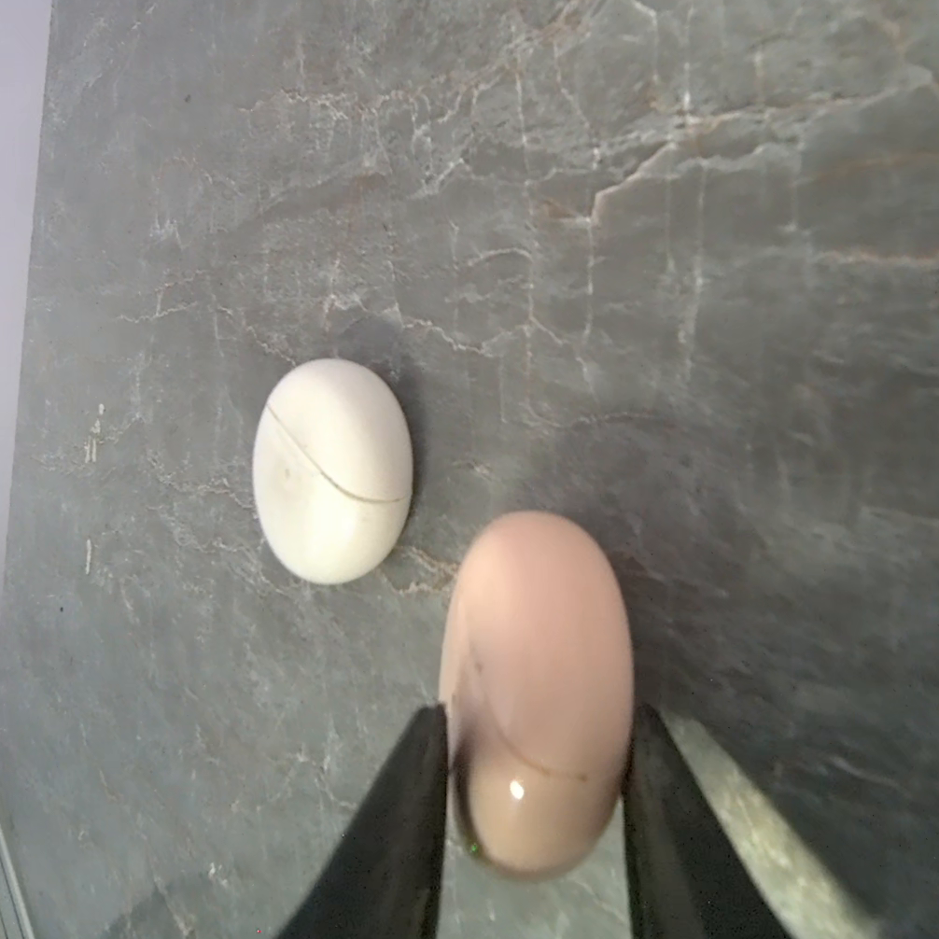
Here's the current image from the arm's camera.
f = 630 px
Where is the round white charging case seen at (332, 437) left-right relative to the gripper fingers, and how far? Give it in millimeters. 42 mm to the left or so.
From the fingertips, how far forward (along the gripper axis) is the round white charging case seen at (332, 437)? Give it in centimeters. Approx. 5.6 cm.
